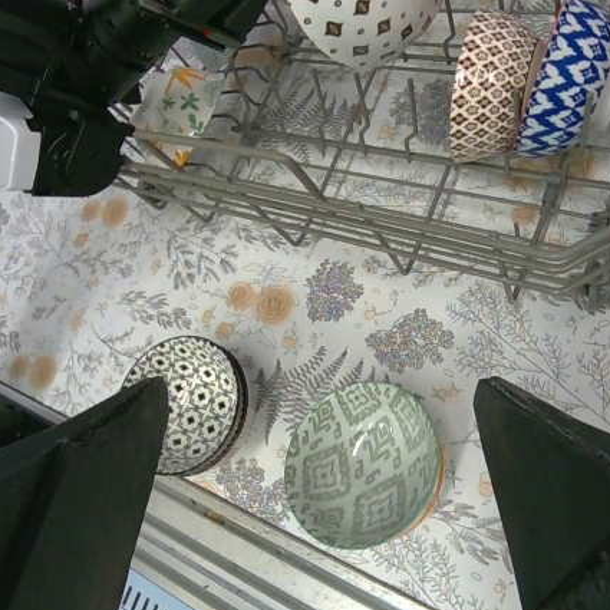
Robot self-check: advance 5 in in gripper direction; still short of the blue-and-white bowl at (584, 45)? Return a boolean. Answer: True
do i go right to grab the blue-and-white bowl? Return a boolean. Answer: True
